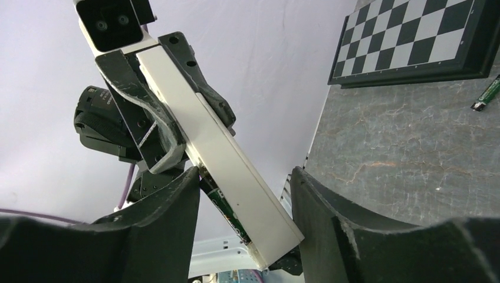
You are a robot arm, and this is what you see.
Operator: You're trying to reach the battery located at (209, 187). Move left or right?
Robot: left
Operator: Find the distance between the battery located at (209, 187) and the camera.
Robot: roughly 13.7 centimeters
